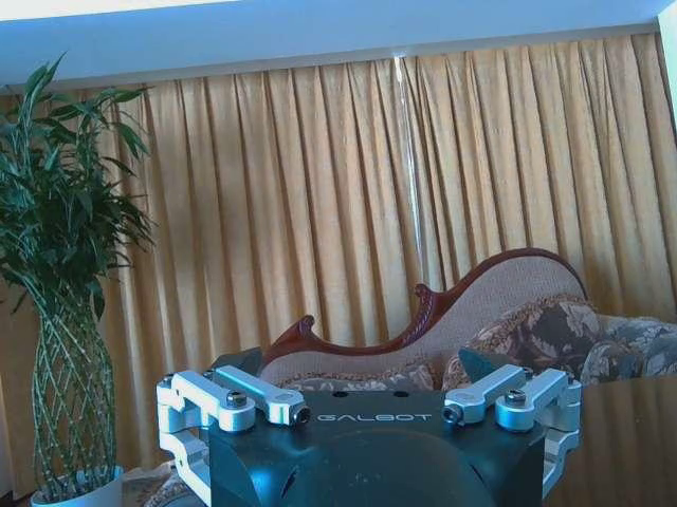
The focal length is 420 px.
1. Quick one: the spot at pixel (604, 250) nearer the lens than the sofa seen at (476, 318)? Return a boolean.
false
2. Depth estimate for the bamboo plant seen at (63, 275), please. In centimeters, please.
173.7
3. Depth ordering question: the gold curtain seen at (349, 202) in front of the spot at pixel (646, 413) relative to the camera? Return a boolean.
false
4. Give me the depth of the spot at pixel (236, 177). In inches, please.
99.1
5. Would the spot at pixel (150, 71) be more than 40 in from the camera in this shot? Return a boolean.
true
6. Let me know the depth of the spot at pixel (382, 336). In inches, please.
99.7
